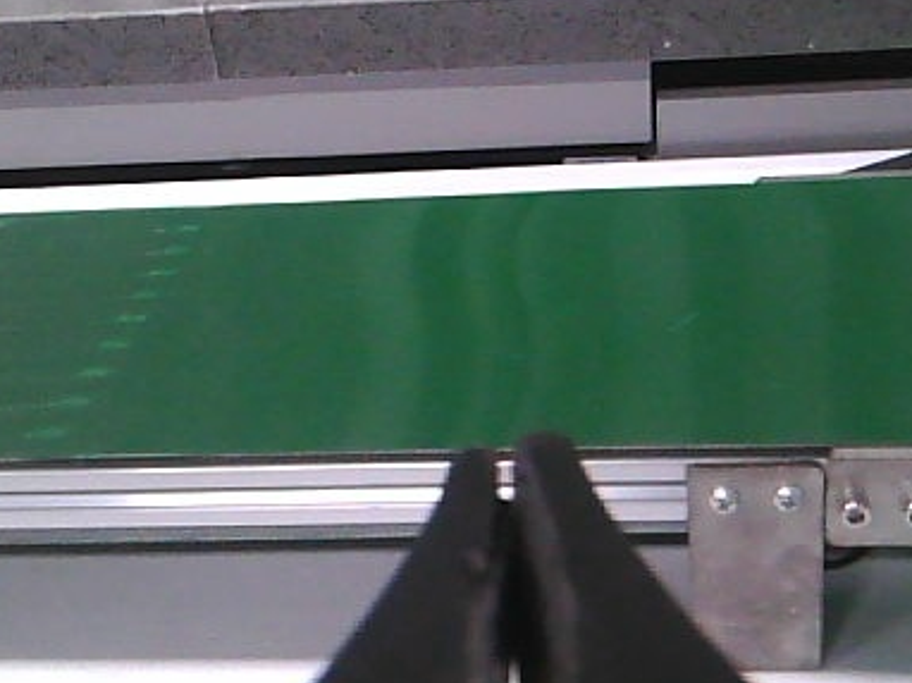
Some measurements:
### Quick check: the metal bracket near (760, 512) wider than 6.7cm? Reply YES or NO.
NO

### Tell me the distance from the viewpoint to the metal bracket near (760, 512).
Approx. 29.7cm

